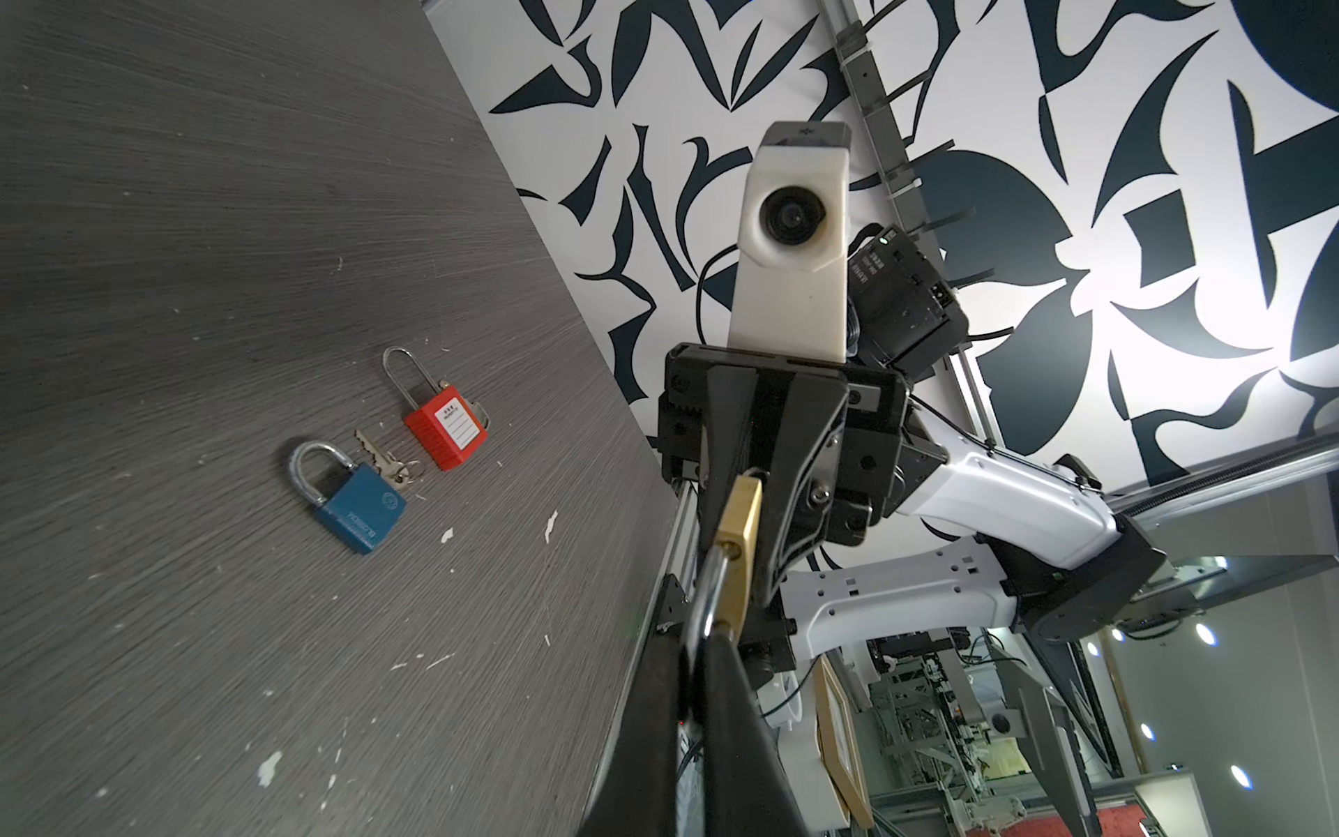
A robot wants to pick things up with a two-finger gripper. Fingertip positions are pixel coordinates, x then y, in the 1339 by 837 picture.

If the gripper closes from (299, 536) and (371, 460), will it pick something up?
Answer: Yes

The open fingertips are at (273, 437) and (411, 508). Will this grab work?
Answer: Yes

